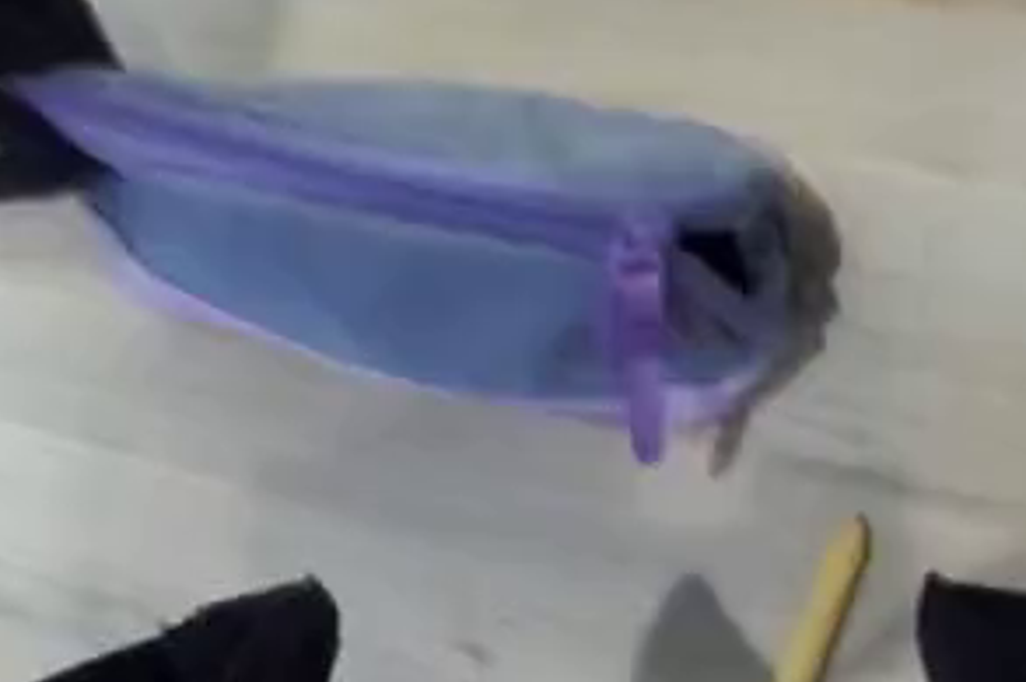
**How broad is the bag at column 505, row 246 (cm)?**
My estimate is 7.3 centimetres.

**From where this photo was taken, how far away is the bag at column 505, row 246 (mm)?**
Its depth is about 292 millimetres.

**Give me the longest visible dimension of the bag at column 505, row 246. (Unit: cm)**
Best guess, 19.1 centimetres.

